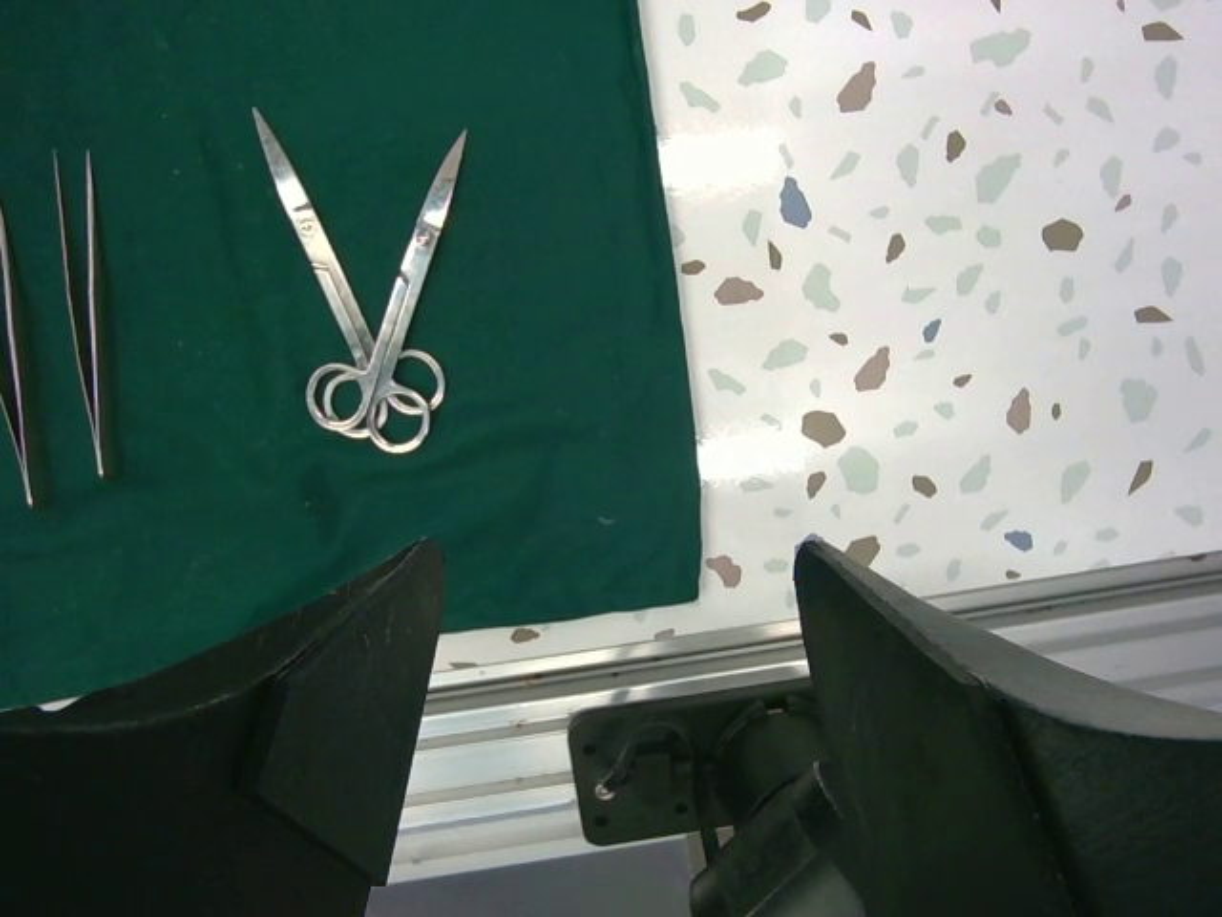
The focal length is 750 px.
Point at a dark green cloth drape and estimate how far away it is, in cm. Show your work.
Pixel: (554, 486)
Endpoints: (27, 353), (682, 353)
Size in the image = 682 - 27 = 655 px
Physical size ≈ 27.7 cm
Distance from the camera = focal length × physical size / size in the image = 750 × 27.7 / 655 = 31.7 cm
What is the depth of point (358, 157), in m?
0.306
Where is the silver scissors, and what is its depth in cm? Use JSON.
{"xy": [375, 358], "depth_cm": 32.0}
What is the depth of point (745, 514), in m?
0.351
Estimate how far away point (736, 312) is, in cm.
33.1
